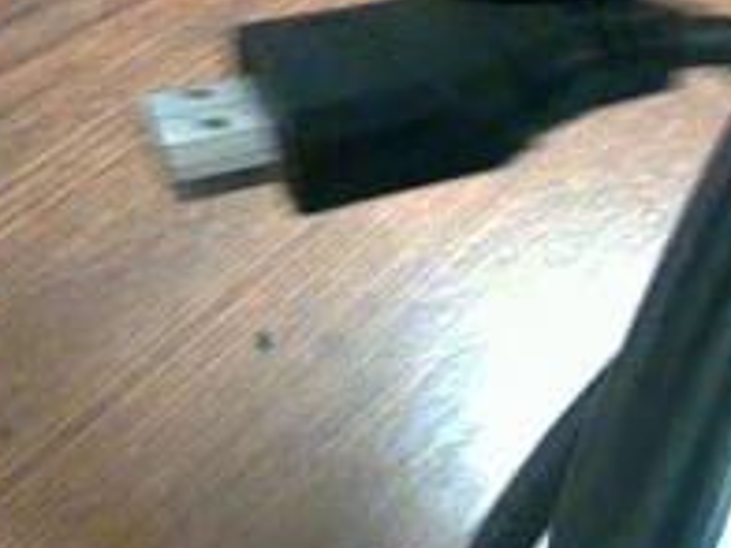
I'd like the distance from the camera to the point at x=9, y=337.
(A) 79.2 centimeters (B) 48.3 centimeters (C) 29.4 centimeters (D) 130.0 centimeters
C
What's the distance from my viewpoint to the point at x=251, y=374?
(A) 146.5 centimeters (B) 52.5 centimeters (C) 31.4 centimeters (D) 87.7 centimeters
C
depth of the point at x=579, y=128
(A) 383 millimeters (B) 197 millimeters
A
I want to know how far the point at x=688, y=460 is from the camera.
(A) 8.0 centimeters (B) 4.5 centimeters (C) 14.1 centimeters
A
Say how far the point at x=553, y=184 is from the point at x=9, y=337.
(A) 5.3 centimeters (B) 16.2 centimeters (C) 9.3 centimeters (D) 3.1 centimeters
B
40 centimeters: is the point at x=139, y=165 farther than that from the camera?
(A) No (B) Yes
A
